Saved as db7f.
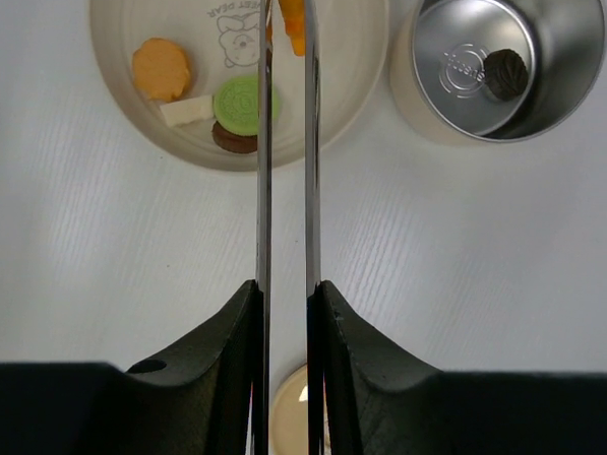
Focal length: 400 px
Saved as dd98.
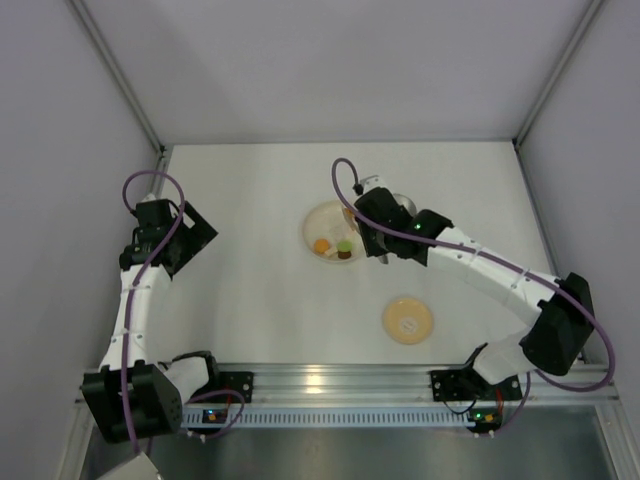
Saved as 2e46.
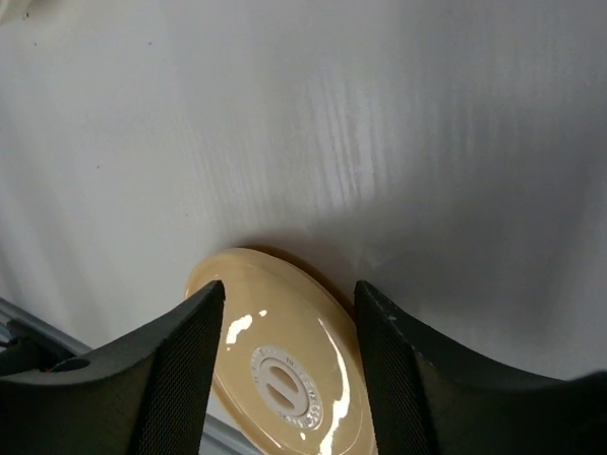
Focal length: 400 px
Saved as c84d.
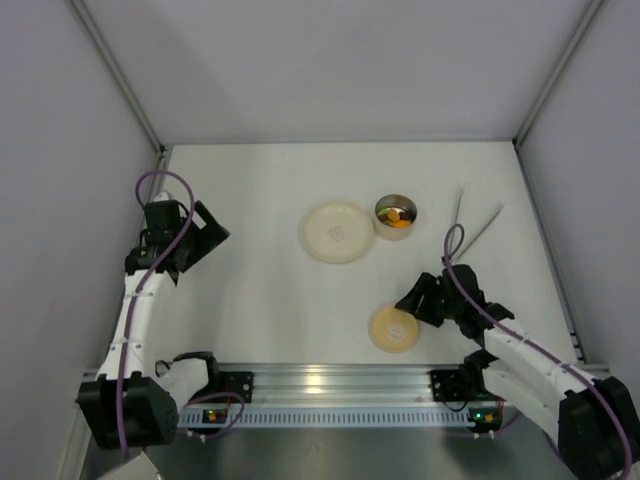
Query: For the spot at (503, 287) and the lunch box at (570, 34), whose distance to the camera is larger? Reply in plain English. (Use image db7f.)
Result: The spot at (503, 287), I'd say.
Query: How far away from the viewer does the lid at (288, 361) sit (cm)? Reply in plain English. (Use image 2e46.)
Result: That's 16.9 centimeters.
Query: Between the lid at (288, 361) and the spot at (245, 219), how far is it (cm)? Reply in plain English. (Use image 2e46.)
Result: Around 6.3 centimeters, point to point.
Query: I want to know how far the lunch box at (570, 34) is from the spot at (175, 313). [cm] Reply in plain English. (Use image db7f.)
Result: 33.7 centimeters
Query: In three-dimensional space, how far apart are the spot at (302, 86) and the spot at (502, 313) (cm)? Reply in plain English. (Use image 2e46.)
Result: Just about 9.4 centimeters.
